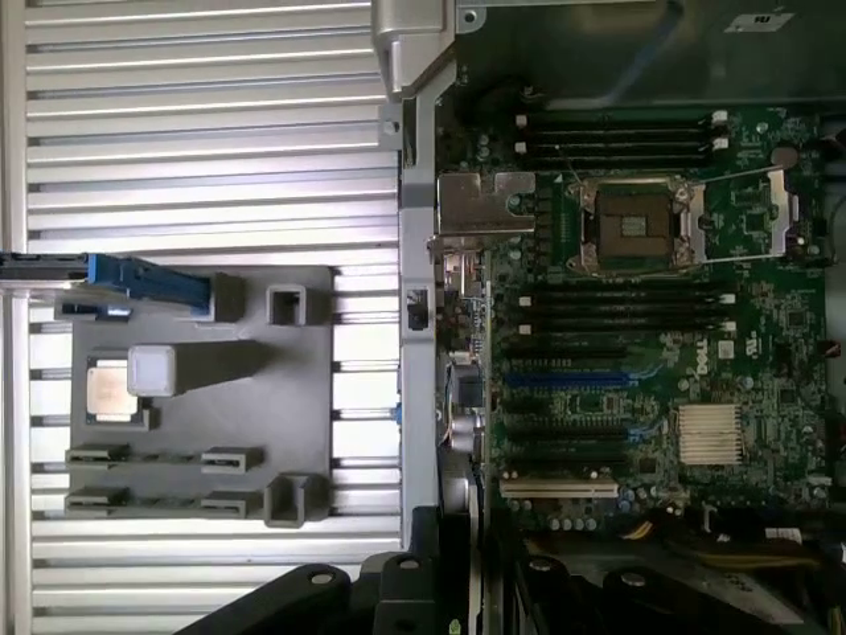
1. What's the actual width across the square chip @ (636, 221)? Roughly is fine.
6 centimeters
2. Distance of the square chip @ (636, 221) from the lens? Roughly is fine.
40 centimeters
